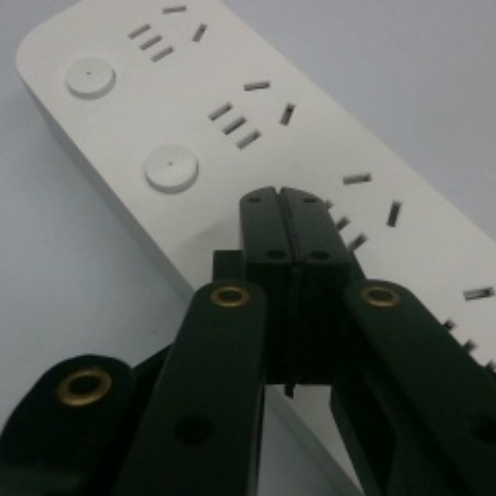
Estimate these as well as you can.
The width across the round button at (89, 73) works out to 14 mm.
